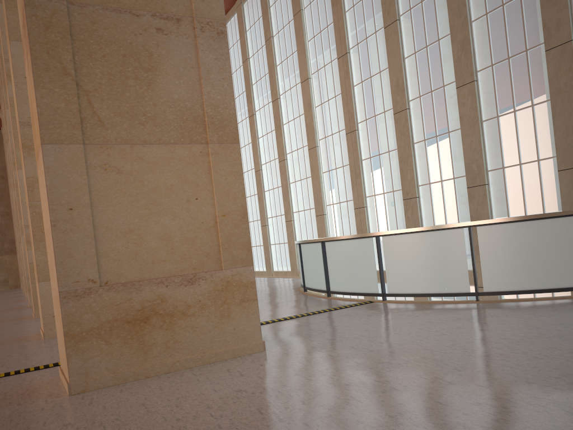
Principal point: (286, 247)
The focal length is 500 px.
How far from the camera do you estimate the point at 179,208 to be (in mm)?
7820

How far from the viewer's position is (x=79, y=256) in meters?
7.05

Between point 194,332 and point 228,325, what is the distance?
0.57 metres

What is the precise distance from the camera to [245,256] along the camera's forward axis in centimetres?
830

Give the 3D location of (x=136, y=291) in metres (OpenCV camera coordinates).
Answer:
(-2.24, 0.66, 7.41)

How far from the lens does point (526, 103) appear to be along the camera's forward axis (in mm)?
15244

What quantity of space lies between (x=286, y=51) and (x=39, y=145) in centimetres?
2228

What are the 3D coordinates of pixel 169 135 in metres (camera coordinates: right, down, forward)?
(-1.84, -1.76, 7.79)

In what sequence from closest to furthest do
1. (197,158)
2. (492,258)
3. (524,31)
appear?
(197,158), (492,258), (524,31)

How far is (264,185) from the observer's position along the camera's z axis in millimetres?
31069

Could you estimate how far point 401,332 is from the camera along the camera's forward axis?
8610 millimetres

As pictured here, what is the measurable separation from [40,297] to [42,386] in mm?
5690

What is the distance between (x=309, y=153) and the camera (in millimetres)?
25981

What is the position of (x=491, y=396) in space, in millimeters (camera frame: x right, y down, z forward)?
(2077, 1510, 5014)

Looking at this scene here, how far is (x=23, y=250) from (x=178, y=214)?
19.8 m

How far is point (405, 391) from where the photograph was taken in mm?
5463

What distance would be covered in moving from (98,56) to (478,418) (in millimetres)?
6905

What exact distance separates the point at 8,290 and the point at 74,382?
165 feet

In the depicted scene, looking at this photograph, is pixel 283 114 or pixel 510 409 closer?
pixel 510 409

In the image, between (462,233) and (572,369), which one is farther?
(462,233)

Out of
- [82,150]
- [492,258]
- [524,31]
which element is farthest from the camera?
[524,31]

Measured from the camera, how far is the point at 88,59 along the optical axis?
7.26 metres

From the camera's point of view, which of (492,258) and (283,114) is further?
(283,114)
